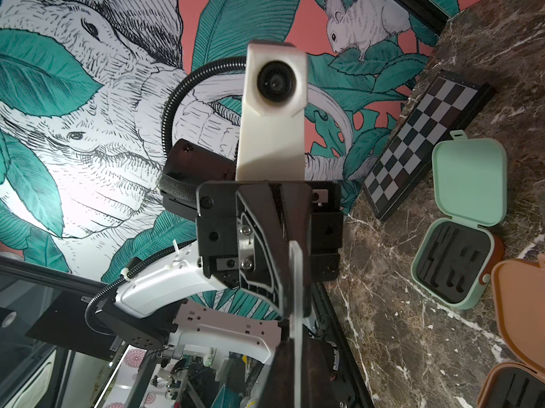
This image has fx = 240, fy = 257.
(1) Where along the depth axis is point x=215, y=53, counting from the camera? Roughly is fine.
Solution: The depth is 61 cm.
(2) In the actual world, the mint green case @ x=460, y=228 is how far from point x=375, y=128? Roughly is fine.
Solution: Around 43 cm, point to point.
(3) The mint green case @ x=460, y=228: more than 20 cm from the lens or not?
Solution: yes
(4) What's the camera's distance to point x=529, y=54? Roughly is fine.
Solution: Roughly 34 cm from the viewpoint.
